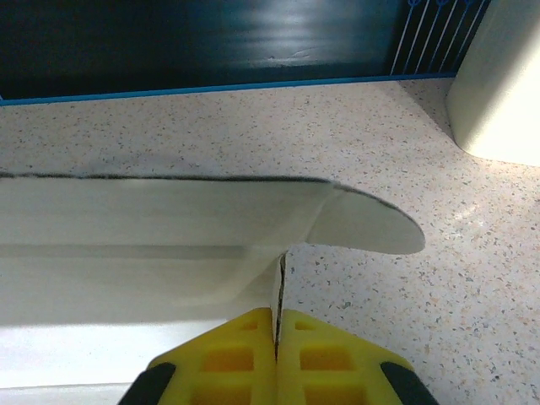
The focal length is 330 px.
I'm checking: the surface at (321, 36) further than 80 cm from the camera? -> no
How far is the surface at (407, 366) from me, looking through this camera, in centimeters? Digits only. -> 6.2
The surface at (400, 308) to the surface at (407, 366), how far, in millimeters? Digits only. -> 194
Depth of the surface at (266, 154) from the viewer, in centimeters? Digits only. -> 33.5
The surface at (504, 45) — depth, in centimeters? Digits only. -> 28.8
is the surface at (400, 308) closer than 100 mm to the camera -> no
